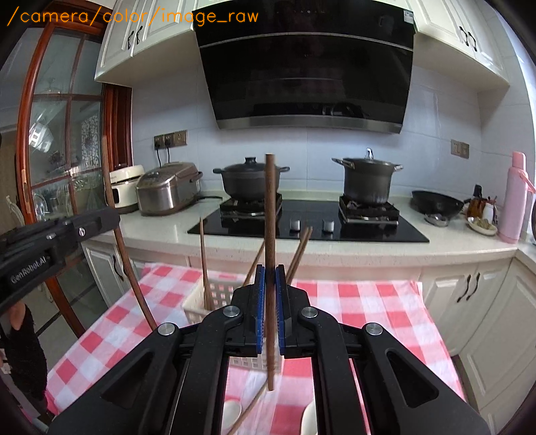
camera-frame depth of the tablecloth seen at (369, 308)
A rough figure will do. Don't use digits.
forty-three centimetres
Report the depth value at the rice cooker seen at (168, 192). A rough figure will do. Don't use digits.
eighty-two centimetres
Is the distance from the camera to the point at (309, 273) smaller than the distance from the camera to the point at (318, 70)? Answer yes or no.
yes
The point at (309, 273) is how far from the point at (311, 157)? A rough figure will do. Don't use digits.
sixty-seven centimetres
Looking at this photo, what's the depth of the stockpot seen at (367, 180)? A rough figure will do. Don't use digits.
sixty-six centimetres
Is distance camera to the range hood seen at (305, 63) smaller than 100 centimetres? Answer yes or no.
yes
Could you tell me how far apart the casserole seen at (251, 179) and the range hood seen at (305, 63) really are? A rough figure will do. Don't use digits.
fifty-four centimetres
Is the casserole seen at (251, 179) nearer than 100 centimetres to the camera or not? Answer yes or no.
yes
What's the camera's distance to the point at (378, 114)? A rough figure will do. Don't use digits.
seventy-six centimetres
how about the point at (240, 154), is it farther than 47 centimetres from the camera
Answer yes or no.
yes
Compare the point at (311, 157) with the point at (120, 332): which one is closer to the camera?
the point at (120, 332)
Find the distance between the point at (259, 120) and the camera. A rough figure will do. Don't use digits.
eighty-nine centimetres
